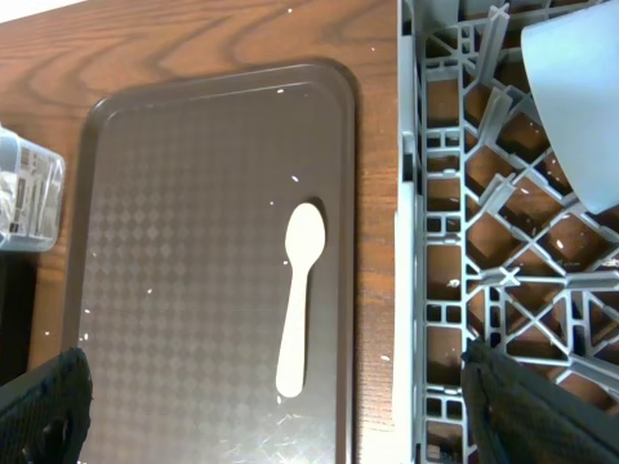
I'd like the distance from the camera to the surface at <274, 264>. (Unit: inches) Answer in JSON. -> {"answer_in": 14.5}
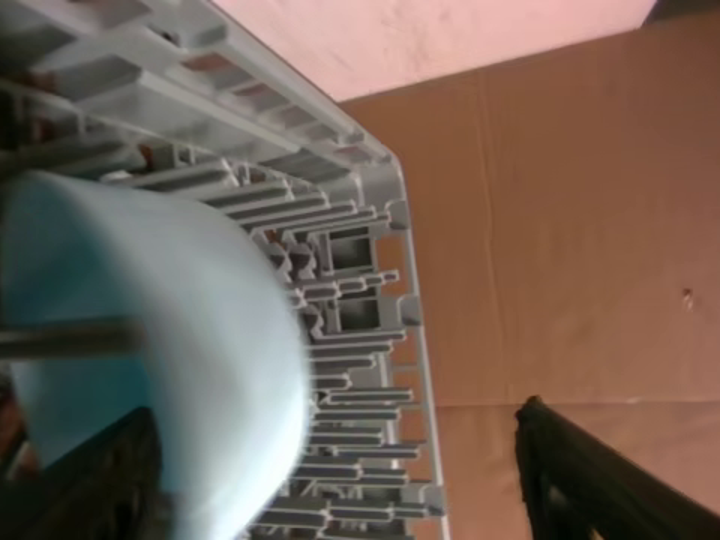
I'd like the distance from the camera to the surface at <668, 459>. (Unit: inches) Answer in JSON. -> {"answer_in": 21.5}
